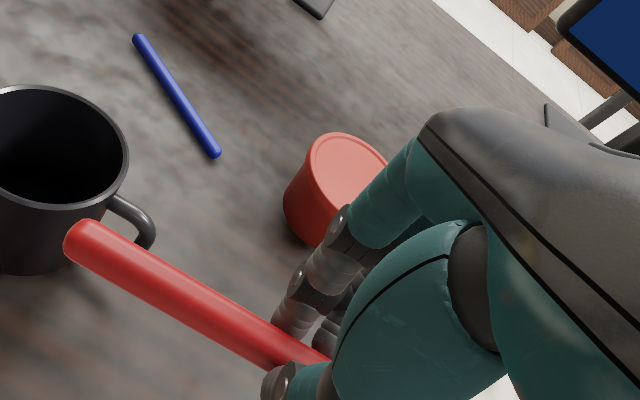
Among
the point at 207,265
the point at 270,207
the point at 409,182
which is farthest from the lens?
the point at 270,207

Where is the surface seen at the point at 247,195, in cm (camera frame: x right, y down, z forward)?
(-6.8, -0.4, 50.1)

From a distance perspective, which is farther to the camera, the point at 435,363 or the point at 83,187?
the point at 83,187

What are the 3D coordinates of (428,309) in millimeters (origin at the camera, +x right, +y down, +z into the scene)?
(18, 18, 89)

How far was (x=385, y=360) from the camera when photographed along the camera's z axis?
96 millimetres

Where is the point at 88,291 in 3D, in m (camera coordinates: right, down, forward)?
(-0.163, 0.064, 0.374)

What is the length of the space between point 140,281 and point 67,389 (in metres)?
0.221

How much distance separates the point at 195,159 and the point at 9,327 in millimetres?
210

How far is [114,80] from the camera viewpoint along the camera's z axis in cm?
48.7

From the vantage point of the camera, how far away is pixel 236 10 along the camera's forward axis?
647 mm

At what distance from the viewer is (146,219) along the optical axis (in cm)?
33.5

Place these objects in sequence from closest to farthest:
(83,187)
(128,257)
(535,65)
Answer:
(128,257), (83,187), (535,65)

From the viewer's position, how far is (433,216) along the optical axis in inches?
4.66

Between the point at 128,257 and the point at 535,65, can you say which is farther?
the point at 535,65

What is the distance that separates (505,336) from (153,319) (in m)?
0.354

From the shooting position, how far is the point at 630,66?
81.9 cm

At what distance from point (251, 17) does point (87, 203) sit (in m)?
0.422

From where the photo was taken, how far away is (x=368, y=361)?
0.326 ft

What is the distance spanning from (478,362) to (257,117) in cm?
50.0

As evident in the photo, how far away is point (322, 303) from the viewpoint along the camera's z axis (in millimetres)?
176

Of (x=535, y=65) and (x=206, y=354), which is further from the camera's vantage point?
(x=535, y=65)

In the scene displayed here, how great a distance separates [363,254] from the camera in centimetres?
16.5

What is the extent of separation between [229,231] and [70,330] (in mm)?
154
